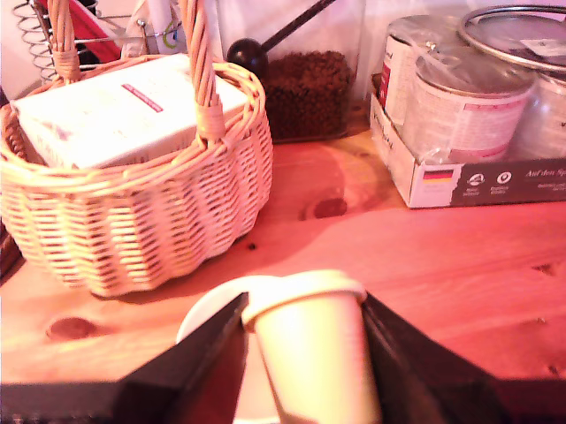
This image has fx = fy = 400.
(1) Determine whether the point at x=178, y=352 or the point at x=483, y=340 is closer to the camera.
Solution: point at x=178, y=352
(2) For the log: distance between the point at x=158, y=186 and the cream capsule near x=314, y=354? Measure in millimetres.
Solution: 186
(3) From the point at x=483, y=340, how far is the point at x=386, y=253? Measure in millimetres.
Solution: 100
(4) Which sits in front relative to the camera, the cream capsule near x=314, y=354 or the point at x=118, y=298?
Solution: cream capsule near x=314, y=354
(5) how far behind the point at x=315, y=390, depth-wise, is the point at x=158, y=186? Measure in millimetres.
Solution: 159
(6) Does the point at x=550, y=64 fall at a range of less than 500 millimetres from the camera?
Solution: Yes.
